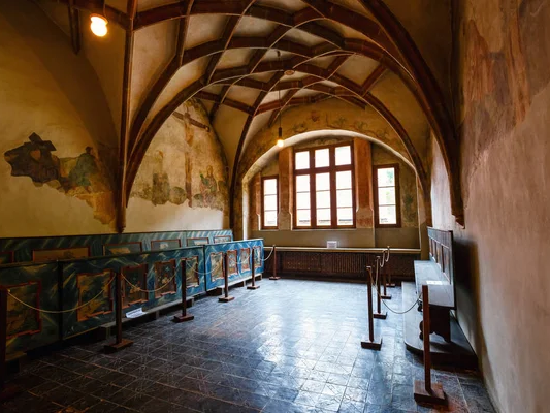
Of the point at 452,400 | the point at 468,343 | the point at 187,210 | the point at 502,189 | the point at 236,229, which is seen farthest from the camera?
the point at 236,229

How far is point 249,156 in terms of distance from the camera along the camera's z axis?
10.9 meters

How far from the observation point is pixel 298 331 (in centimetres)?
471

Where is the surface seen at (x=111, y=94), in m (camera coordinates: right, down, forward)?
(-3.72, -2.57, 6.59)

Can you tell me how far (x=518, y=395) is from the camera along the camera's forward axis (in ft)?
6.35

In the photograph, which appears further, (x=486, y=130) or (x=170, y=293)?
(x=170, y=293)

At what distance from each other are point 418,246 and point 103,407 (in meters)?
8.67

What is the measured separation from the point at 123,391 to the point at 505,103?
4.53 meters

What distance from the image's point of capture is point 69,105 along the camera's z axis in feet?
20.2

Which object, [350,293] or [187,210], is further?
[187,210]

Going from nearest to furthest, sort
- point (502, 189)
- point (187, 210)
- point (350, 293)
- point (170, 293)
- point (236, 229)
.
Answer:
point (502, 189)
point (170, 293)
point (350, 293)
point (187, 210)
point (236, 229)

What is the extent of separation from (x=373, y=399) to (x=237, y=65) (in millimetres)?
7790

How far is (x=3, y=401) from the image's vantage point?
307 centimetres

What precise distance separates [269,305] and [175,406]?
145 inches

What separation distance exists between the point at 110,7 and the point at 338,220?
8281 mm

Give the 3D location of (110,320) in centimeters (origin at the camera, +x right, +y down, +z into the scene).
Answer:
(-274, 191, 482)

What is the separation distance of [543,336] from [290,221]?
30.3 ft

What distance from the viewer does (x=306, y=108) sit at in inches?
391

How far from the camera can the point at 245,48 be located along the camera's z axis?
671 centimetres

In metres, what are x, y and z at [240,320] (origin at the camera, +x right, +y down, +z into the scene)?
(-0.64, 2.18, 5.40)

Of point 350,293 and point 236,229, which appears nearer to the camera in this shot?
point 350,293

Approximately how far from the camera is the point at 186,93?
762 centimetres

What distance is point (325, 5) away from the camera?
4.91m
